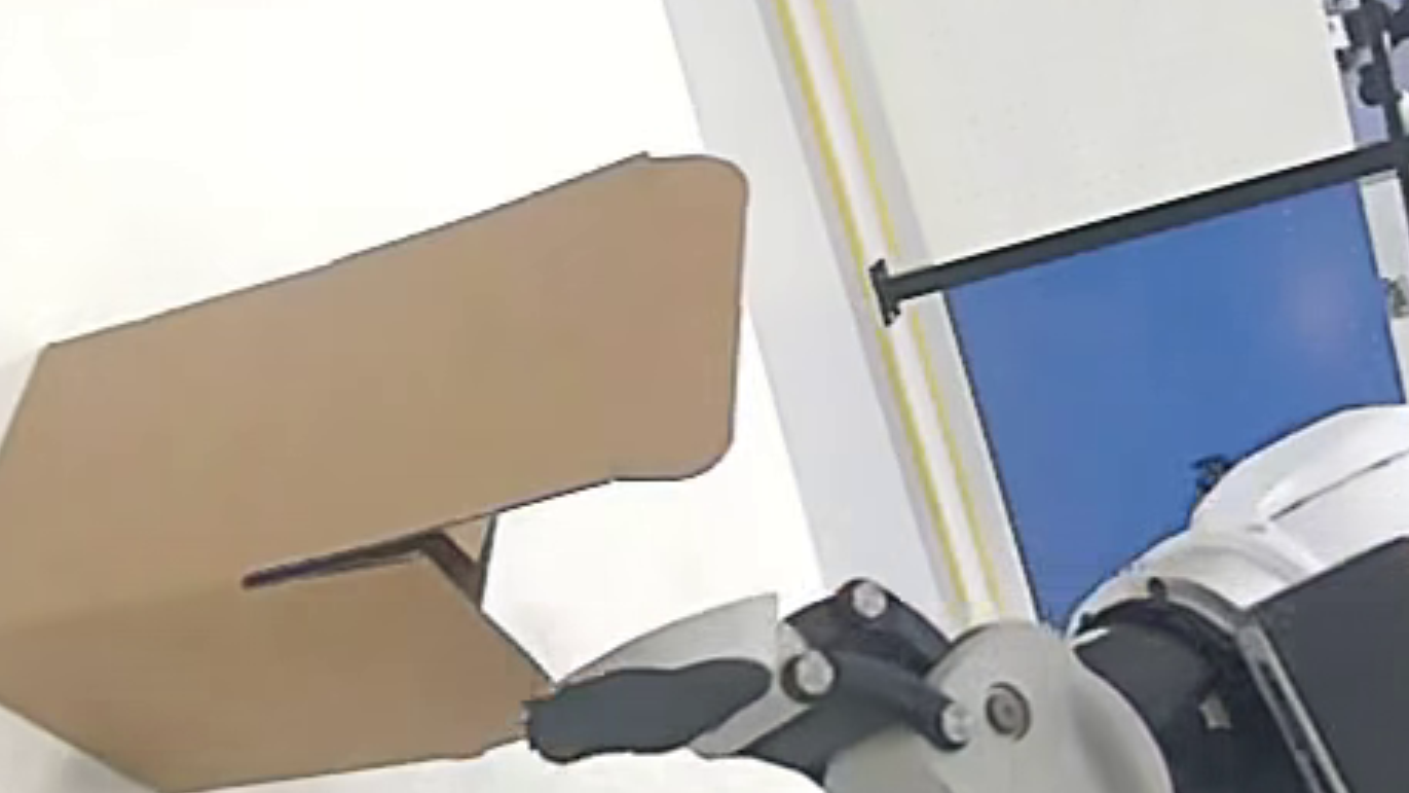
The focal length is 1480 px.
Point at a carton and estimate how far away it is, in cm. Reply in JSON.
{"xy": [316, 489], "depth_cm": 27.3}
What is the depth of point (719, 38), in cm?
284.0
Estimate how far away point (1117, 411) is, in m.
3.217
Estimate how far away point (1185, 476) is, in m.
3.220
